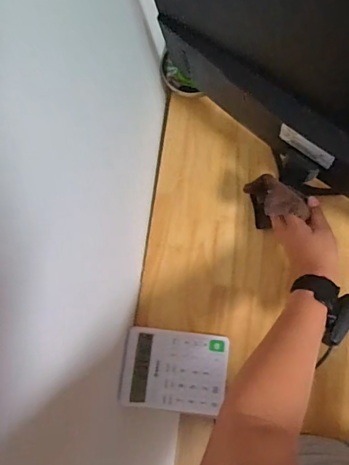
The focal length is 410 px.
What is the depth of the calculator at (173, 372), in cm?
64.4
